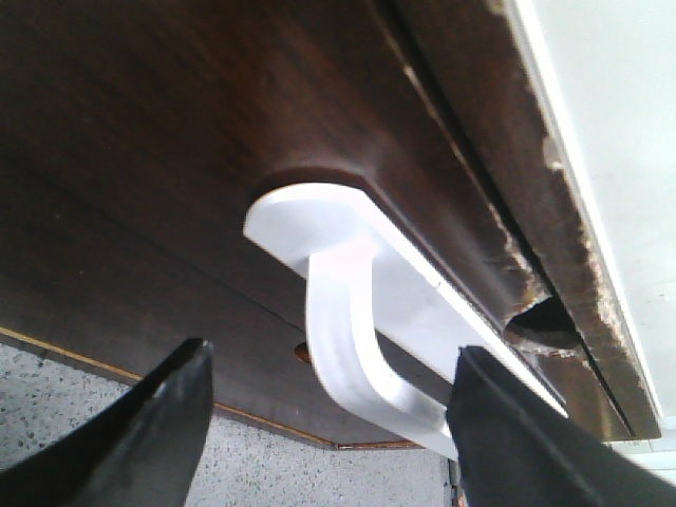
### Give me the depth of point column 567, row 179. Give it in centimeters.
about 10.2 centimeters

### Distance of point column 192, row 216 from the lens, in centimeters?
about 11.9 centimeters

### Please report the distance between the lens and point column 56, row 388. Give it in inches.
about 8.7 inches

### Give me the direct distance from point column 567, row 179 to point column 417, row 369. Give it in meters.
about 0.113 meters

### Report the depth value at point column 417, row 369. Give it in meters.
about 0.196 meters

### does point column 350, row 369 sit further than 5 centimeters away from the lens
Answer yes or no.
yes

